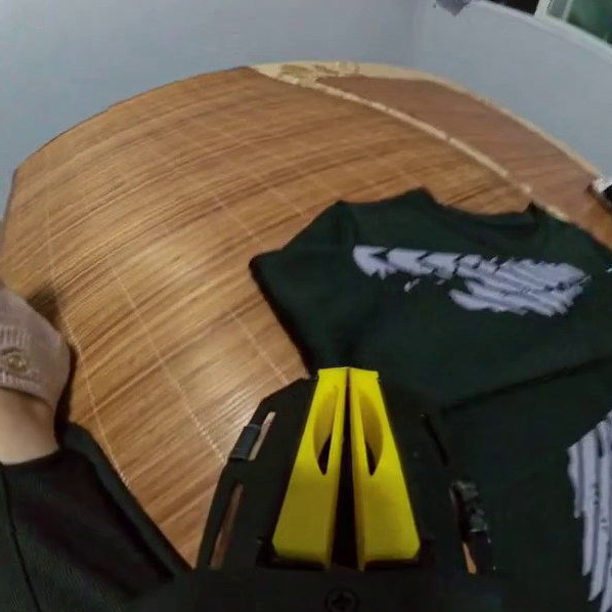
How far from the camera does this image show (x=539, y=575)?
0.108 m

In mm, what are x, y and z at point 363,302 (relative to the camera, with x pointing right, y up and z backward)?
(51, 4, -259)

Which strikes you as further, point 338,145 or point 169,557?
point 338,145

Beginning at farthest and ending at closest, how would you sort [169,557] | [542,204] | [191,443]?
[542,204] → [191,443] → [169,557]

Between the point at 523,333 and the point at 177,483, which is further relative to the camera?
the point at 523,333

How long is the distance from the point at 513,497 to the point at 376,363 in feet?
0.533

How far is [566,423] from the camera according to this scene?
0.188 meters

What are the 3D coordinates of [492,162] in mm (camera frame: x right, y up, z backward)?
(379, 334, -512)

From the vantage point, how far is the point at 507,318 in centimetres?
25.8

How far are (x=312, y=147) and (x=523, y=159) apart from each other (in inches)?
21.95

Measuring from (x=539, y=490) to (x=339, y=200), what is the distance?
36.2 cm

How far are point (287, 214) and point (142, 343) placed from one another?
212 millimetres

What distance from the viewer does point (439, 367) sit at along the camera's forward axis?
0.223 metres

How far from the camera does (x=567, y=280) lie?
0.301 metres

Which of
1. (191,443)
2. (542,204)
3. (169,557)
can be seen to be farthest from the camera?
(542,204)

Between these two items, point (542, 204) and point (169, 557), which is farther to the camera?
point (542, 204)

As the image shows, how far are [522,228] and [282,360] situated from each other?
1.291 feet

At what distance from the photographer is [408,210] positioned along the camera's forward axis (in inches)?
13.72

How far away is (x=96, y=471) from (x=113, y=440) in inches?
1.28

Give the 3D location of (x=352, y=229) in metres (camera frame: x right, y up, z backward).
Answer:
(0.048, 0.084, -0.310)

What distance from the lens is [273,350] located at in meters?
0.237

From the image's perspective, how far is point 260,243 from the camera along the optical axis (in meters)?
0.316

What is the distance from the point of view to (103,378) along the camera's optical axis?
224mm
